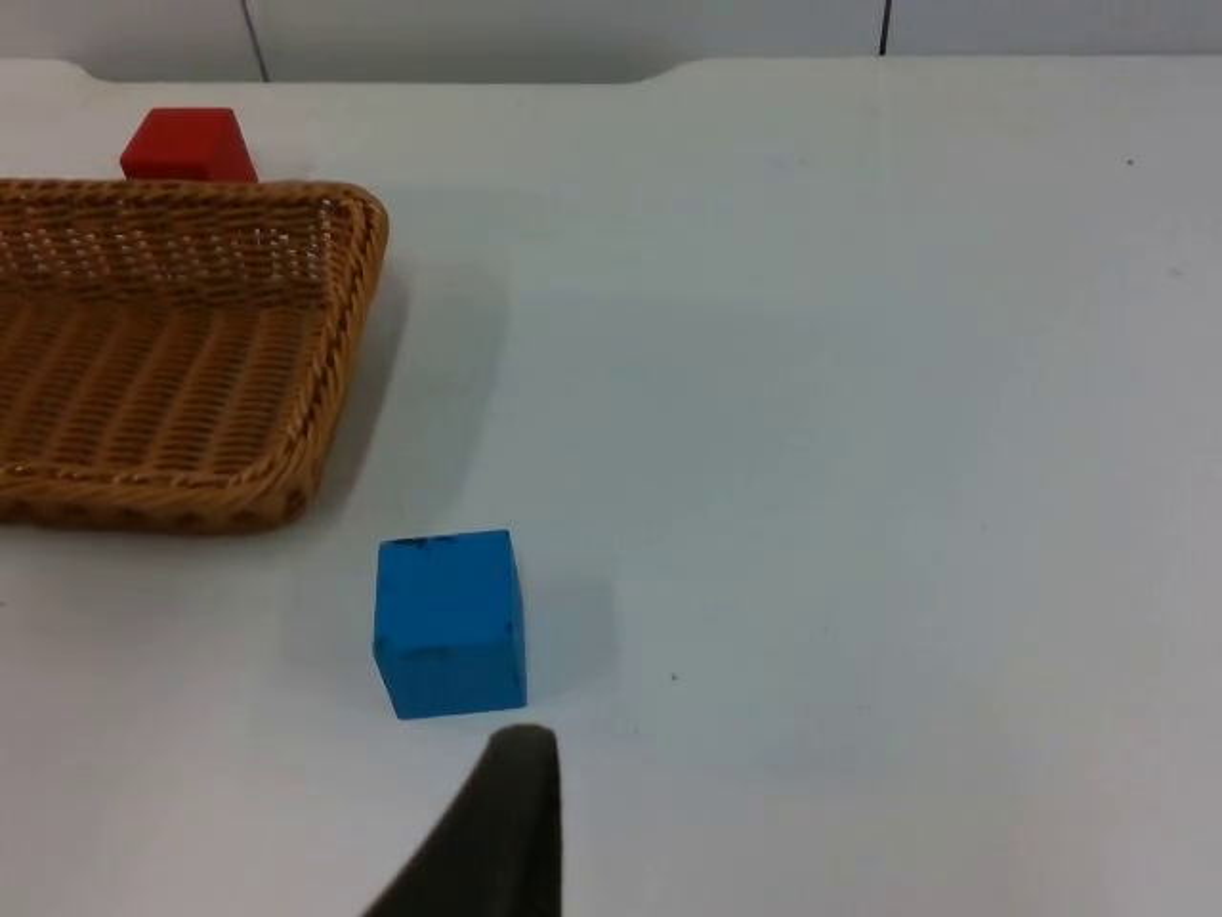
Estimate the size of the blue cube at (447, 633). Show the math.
Actual size ≈ 6.5 cm
Edge pixels: (439, 538), (455, 713)
Apparent size = sqrt((455 - 439)^2 + (713 - 538)^2) = 176 px
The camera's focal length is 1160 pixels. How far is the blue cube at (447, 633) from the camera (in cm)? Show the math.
Depth = focal length * actual size / apparent size = 1160 * 6.5 / 176 = 42.8 cm
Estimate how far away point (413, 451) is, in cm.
52.7
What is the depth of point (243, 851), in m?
0.406
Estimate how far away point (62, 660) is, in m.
0.464
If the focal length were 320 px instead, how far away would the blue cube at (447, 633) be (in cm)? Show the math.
Depth = focal length * actual size / apparent size = 320 * 6.5 / 176 = 11.8 cm
